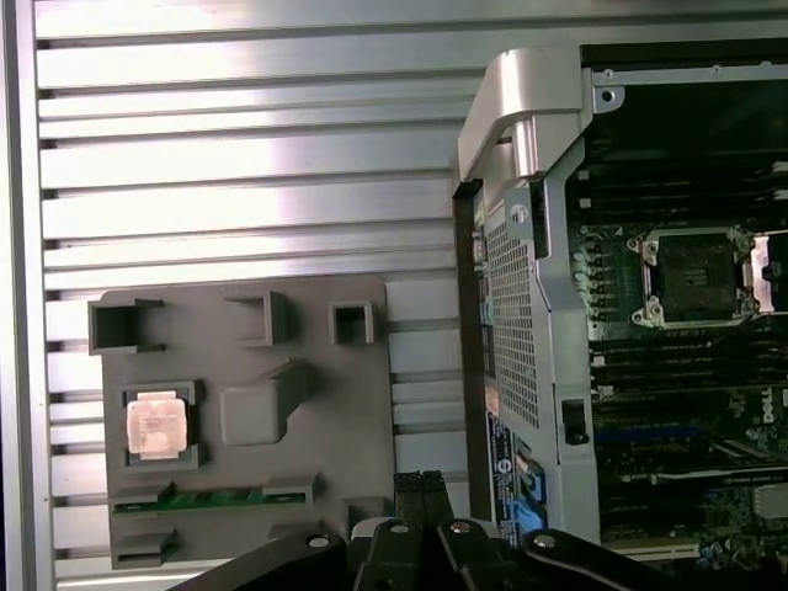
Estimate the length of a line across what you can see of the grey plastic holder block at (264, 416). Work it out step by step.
Real span ≈ 3.3 cm
Endpoints: (262, 376), (266, 444)
Apparent span = √((266 − 262)² + (444 − 376)²) = 68 px
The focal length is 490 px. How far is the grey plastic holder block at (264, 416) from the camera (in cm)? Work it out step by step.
Distance = focal length × real span ÷ apparent span = 490 × 3.3 ÷ 68 = 23.8 cm
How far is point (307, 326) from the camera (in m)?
0.38
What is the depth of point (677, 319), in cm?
36.5
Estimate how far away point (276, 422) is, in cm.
23.4
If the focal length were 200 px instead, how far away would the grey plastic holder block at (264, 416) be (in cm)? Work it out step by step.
Distance = focal length × real span ÷ apparent span = 200 × 3.3 ÷ 68 = 9.7 cm
